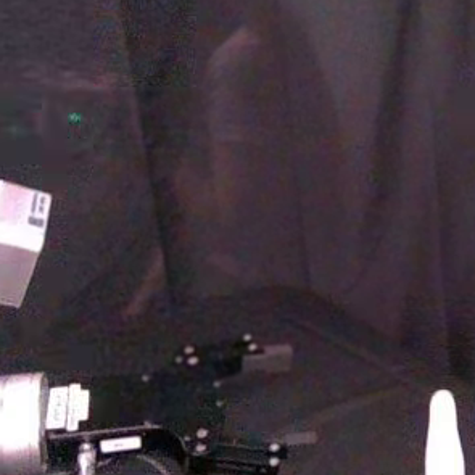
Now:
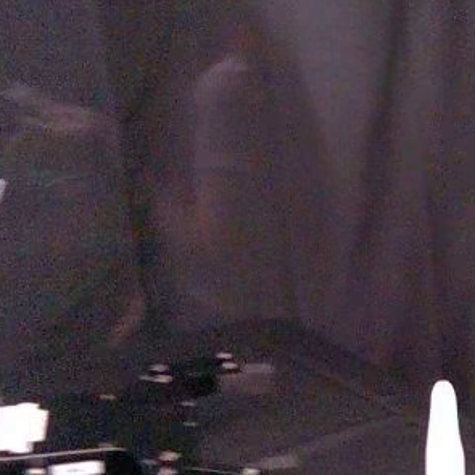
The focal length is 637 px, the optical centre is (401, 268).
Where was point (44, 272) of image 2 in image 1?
[69, 243]
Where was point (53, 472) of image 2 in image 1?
[101, 447]
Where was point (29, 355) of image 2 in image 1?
[58, 321]
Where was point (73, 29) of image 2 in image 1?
[92, 7]
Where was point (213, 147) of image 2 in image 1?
[229, 120]
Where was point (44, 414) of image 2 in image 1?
[87, 394]
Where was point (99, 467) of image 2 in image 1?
[139, 442]
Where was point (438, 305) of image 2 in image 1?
[447, 273]
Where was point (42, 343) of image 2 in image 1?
[70, 310]
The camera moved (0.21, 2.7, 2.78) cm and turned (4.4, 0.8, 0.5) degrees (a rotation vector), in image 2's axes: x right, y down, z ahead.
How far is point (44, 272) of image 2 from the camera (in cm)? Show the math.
Same point in image 1: (69, 243)
Lens distortion: small
Corrected for the turn = (69, 243) rotated by (-4.4, -0.8, -0.5) degrees = (58, 295)
Parallax in y = 295 − 272 = 23 px
Pixels from centre = 295 − 268 = 27 px
Depth = (focal length × move down − pixels from centre × move ahead) / parallax = (637 × 2.7 − 27 × 2.78) / 23 = (1719.9 − 75.06) / 23 = 1644.84 / 23 = 71.5 cm
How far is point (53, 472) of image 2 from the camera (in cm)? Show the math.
Same point in image 1: (101, 447)
Lens distortion: small
Corrected for the turn = (101, 447) rotated by (-4.4, -0.8, -0.5) degrees = (84, 505)
Parallax in y = 505 − 472 = 33 px
Pixels from centre = 505 − 268 = 237 px
Depth = (focal length × move down − pixels from centre × move ahead) / parallax = (637 × 2.7 − 237 × 2.78) / 33 = (1719.9 − 658.86) / 33 = 1061.04 / 33 = 32.2 cm
